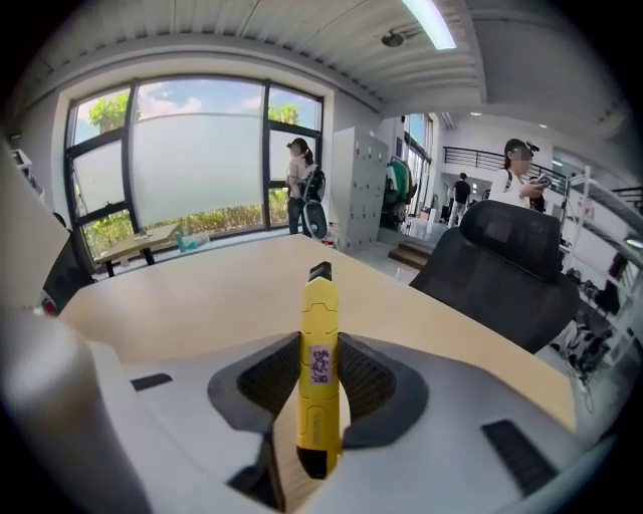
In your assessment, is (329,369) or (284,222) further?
(284,222)

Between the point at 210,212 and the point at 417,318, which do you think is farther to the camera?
the point at 210,212

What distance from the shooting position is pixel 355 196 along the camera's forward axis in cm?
213.0

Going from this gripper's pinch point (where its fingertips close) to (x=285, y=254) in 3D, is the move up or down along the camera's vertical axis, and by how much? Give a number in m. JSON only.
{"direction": "up", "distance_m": 0.072}

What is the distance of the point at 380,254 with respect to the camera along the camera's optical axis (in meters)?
2.664

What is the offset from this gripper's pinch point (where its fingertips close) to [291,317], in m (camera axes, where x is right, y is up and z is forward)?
(-0.048, -0.065, 0.188)

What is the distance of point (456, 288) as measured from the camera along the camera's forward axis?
15.66 inches

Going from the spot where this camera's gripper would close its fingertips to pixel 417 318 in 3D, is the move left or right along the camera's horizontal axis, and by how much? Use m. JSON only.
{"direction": "right", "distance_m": 0.231}

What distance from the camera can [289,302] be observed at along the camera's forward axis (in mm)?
336

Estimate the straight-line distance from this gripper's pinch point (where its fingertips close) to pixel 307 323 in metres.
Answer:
0.005

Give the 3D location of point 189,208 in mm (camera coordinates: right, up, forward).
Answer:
(-1656, 657, 1532)

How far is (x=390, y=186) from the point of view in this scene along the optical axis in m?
2.901

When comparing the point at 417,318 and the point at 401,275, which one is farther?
the point at 401,275

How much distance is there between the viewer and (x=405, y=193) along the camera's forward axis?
3.061 m

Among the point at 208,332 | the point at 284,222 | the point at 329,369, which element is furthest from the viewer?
the point at 284,222

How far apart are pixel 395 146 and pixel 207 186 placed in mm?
3953

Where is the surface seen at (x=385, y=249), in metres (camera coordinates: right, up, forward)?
(1.314, 0.202, 2.864)

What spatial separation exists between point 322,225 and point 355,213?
0.724m

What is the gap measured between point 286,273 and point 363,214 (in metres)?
2.268

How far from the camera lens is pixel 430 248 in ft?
8.288

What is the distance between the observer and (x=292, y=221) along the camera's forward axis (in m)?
2.007

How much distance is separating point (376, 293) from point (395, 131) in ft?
13.931

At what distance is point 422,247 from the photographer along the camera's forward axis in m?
2.512

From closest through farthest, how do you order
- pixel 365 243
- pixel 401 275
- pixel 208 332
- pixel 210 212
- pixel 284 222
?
pixel 208 332 < pixel 210 212 < pixel 401 275 < pixel 284 222 < pixel 365 243

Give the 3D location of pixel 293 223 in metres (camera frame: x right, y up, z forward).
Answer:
(-0.346, 0.498, 2.027)

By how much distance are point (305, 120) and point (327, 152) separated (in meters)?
0.639

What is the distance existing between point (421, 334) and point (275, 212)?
2366mm
